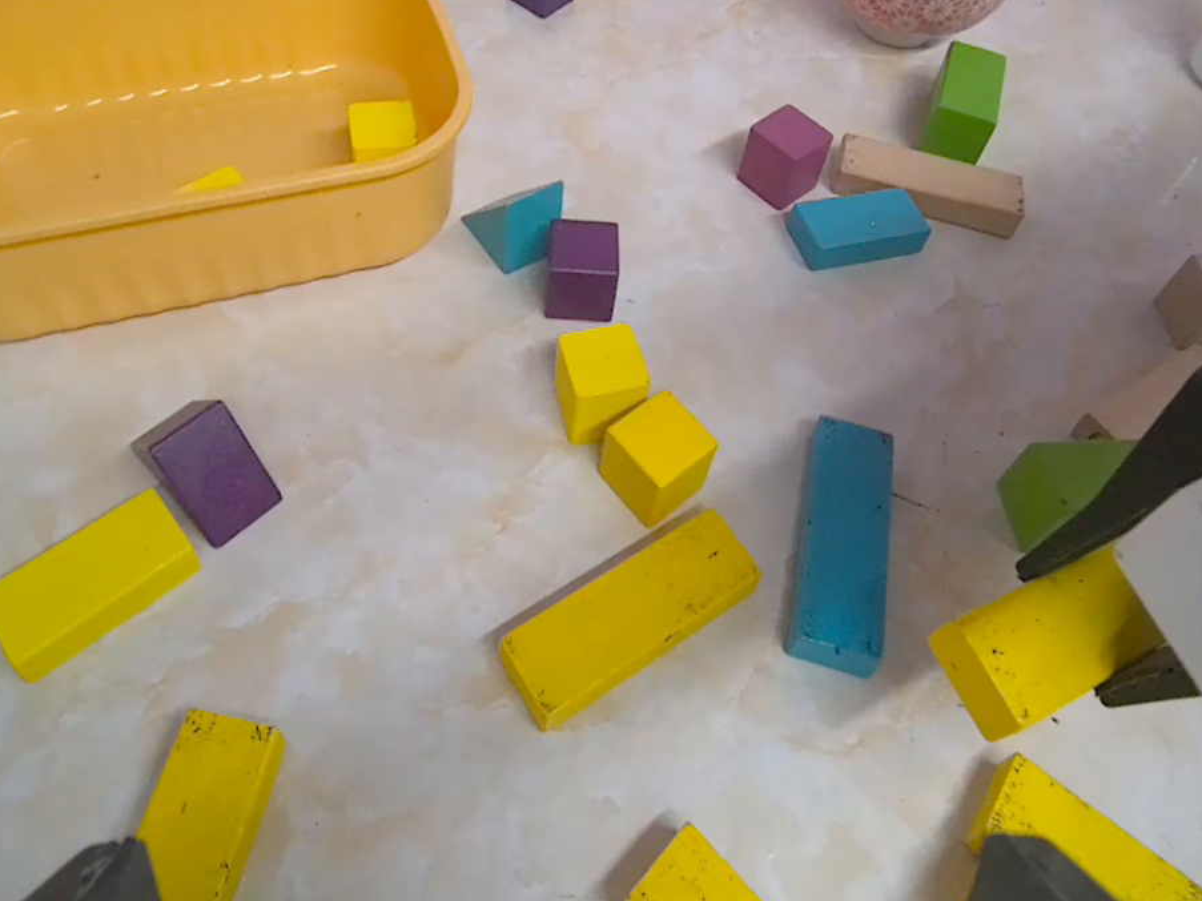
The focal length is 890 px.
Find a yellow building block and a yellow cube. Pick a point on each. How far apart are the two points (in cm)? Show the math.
Yellow building block: at (683, 580), depth ≈ 30.7 cm
Yellow cube: at (656, 453), depth ≈ 31.9 cm
Gap in the image plane ≈ 4.1 cm
Depth gap = 31.9 - 30.7 = 1.2 cm
Distance = √(gap in the image plane² + depth gap²) = √(4.1² + 1.2²) = 4.3 cm
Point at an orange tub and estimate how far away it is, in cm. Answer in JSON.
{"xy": [27, 104], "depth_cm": 42.6}
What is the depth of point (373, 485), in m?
0.337
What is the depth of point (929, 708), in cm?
30.4
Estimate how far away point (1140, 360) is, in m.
0.401
